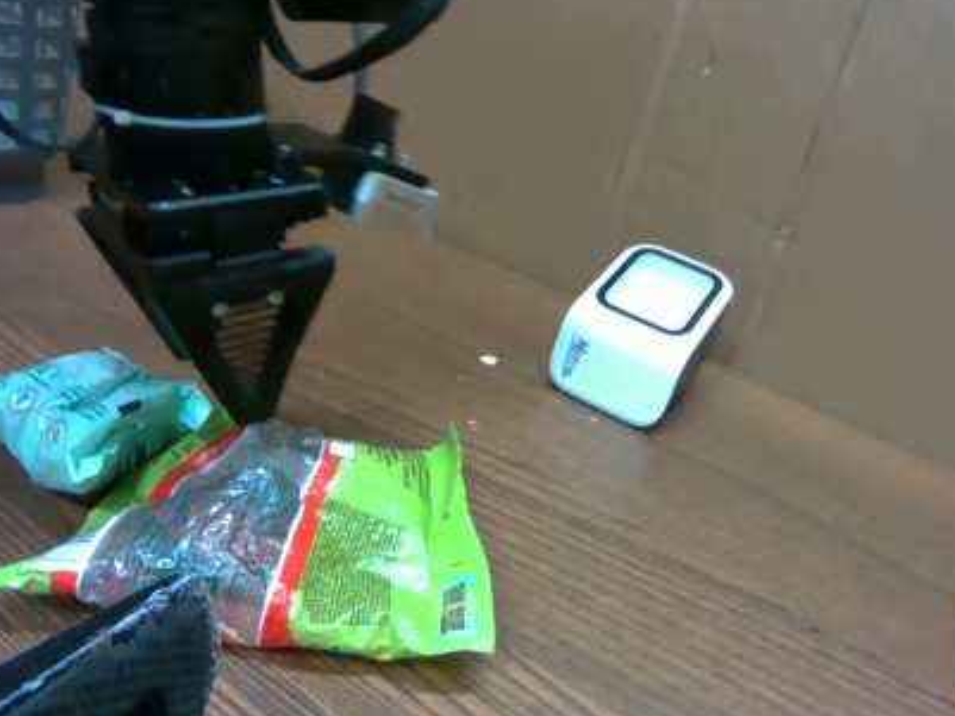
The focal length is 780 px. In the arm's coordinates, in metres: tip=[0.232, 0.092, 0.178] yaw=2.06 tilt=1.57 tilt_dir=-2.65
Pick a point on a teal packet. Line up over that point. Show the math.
Teal packet: pixel (84, 417)
Where the gripper would land: below the picture
Offset right in the picture: about -0.178 m
Offset up in the picture: about 0.202 m
Picture right, in the arm's axes = (cos(yaw), sin(yaw)) = (cos(2.06), sin(2.06)) = (-0.470, 0.883)
Picture up, in the arm's axes = (-sin(yaw), cos(yaw)) = (-0.883, -0.470)
Move = offset right * picture right + offset up * picture up = -0.178 * (-0.470, 0.883) + 0.202 * (-0.883, -0.470) = (-0.095, -0.252) m
New position = tip + move = (0.232, 0.092) + (-0.095, -0.252) = (0.137, -0.160) m
Distance to move = sqrt((-0.095)^2 + (-0.252)^2) = 0.269 m
Lined up to begin with (within 0.02 m)? 0.269 >= 0.02, so no
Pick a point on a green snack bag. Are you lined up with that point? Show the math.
Green snack bag: pixel (317, 524)
Where the gripper would land: below the picture
Offset right in the picture: about -0.072 m
Offset up in the picture: about 0.182 m
Picture right, in the arm's axes = (cos(yaw), sin(yaw)) = (cos(2.06), sin(2.06)) = (-0.470, 0.883)
Picture up, in the arm's axes = (-sin(yaw), cos(yaw)) = (-0.883, -0.470)
Move = offset right * picture right + offset up * picture up = -0.072 * (-0.470, 0.883) + 0.182 * (-0.883, -0.470) = (-0.127, -0.149) m
New position = tip + move = (0.232, 0.092) + (-0.127, -0.149) = (0.105, -0.057) m
Distance to move = sqrt((-0.127)^2 + (-0.149)^2) = 0.196 m
Lined up (within 0.02 m)? 0.196 >= 0.02, so no
